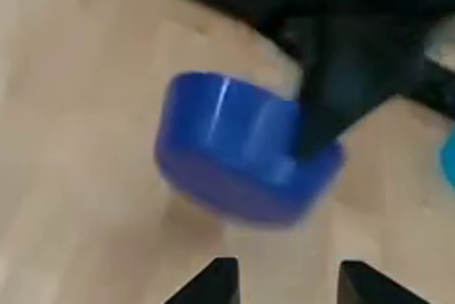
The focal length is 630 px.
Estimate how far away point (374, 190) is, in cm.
57.0
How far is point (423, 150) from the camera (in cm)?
64.7
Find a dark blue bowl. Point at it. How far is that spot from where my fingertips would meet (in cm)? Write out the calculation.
Where the fingertips would meet: pixel (286, 286), depth ≈ 11.0 cm
Dark blue bowl: pixel (229, 163), depth ≈ 32.6 cm
Forward = object depth − fingertip depth = 32.6 − 11.0 = 21.6 cm
Right of the fingertips ≈ -0.9 cm
Down from the fingertips ≈ -2.6 cm
Straight-line distance = √(forward² + right² + down²) = √(21.6² + (-0.9)² + (-2.6)²) = 21.8 cm
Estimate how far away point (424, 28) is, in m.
0.313
